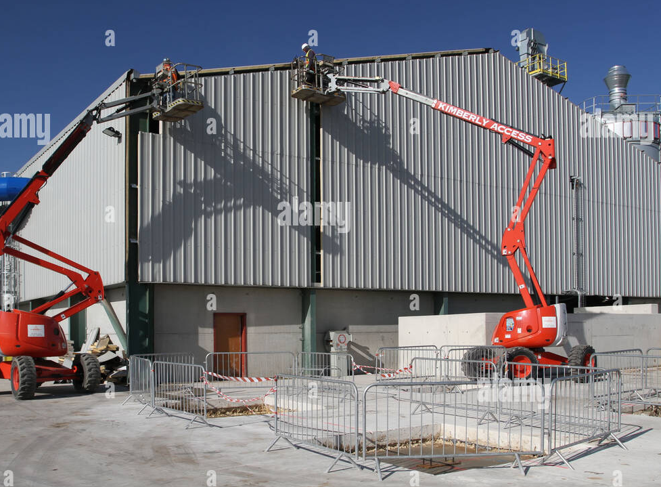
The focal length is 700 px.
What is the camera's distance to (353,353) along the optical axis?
2684 centimetres

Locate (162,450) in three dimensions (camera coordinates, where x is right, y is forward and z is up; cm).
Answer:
(-267, 1107, -327)

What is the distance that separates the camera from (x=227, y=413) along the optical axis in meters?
16.4

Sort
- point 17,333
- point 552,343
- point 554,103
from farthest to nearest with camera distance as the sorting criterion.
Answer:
point 554,103 > point 552,343 > point 17,333

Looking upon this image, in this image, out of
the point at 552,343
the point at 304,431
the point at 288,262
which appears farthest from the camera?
the point at 288,262

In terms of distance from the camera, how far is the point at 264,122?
82.6 ft

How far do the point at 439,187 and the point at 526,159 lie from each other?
206 inches

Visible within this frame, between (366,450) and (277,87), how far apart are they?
671 inches

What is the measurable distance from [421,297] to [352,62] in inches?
388

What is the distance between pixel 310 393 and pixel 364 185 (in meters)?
15.1

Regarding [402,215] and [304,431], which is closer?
[304,431]

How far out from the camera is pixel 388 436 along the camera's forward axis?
11.1 meters

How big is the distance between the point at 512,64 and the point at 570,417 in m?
22.4

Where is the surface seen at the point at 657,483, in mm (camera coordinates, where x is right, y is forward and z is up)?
(4105, 8923, -3018)

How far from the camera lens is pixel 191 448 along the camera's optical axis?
1123cm

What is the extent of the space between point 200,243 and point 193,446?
41.6ft

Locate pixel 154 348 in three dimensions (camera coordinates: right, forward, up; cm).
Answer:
(-571, 2267, -340)

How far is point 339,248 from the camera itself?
26.5 m

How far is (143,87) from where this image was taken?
77.0ft

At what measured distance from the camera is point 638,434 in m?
12.6

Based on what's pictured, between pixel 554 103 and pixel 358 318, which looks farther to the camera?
pixel 554 103

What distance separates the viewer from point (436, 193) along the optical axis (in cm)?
2907

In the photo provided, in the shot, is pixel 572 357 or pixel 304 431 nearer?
pixel 304 431
